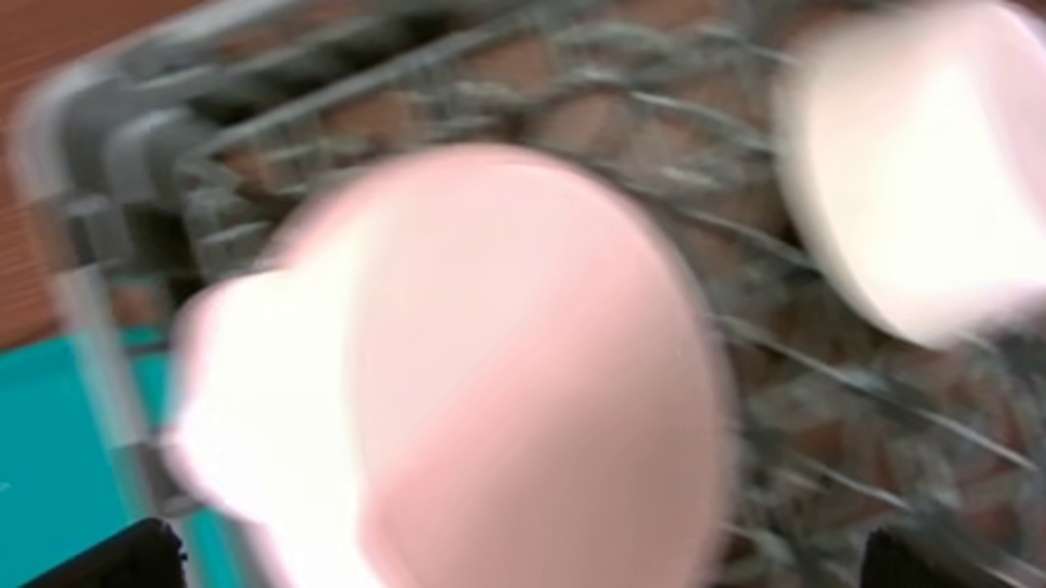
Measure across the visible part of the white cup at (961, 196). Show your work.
Real span: about 10.4 cm
Opposite edges: (899, 9), (1005, 327)
Span in the image = sqrt((1005 - 899)^2 + (327 - 9)^2) = 335 px
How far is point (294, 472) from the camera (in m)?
0.188
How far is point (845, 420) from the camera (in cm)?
31.9
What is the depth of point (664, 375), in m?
0.266
